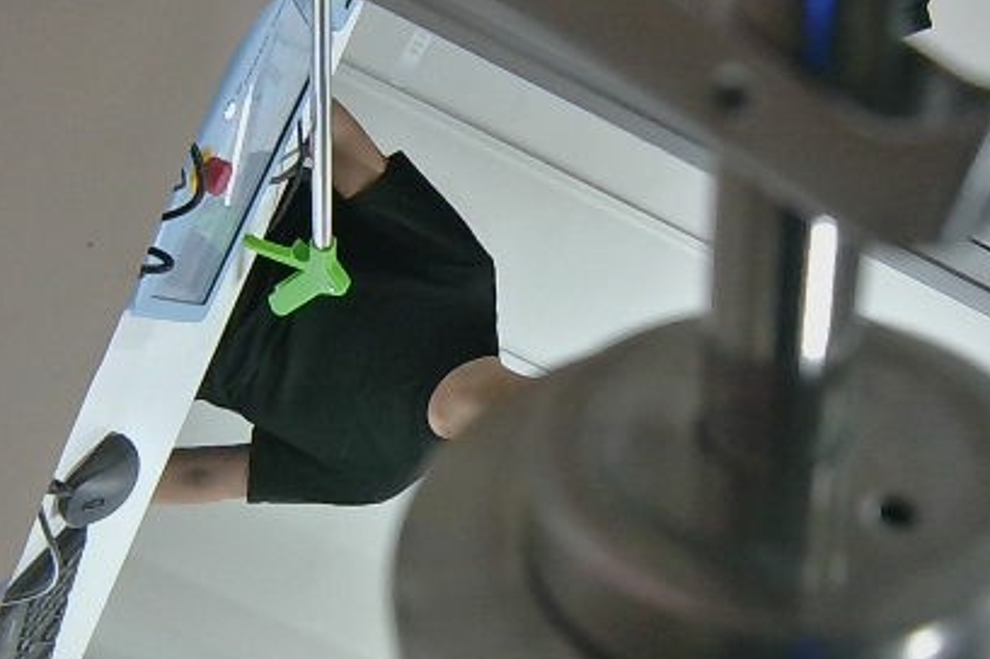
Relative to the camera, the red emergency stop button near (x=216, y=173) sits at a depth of 33.2 inches.
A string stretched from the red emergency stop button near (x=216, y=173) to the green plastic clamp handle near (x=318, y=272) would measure 13.5 inches.
